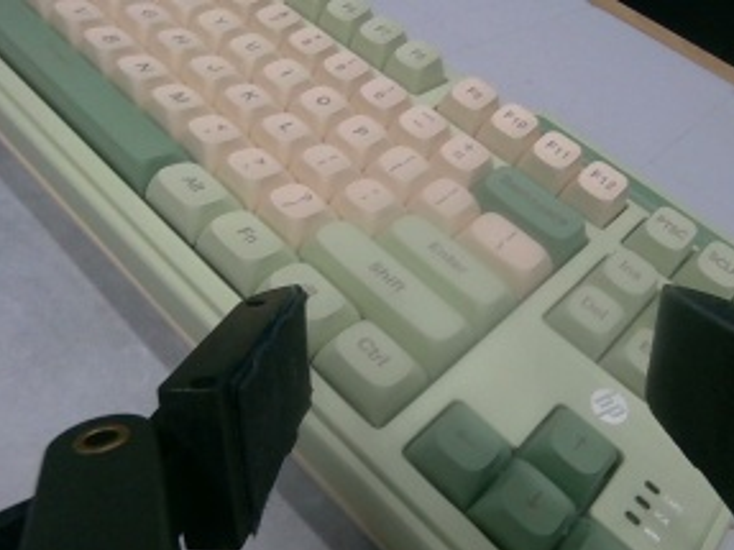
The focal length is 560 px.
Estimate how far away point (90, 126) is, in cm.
16.0
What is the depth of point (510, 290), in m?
0.155
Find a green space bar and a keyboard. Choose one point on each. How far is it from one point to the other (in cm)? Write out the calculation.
Green space bar: pixel (108, 121), depth ≈ 15.9 cm
Keyboard: pixel (259, 136), depth ≈ 17.2 cm
Gap across the image ≈ 3.9 cm
Depth gap = 17.2 - 15.9 = 1.3 cm
Straight-line distance = sqrt(gap across the image^2 + depth gap^2) = sqrt(3.9^2 + 1.3^2) = 4.1 cm
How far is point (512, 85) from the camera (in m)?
0.294
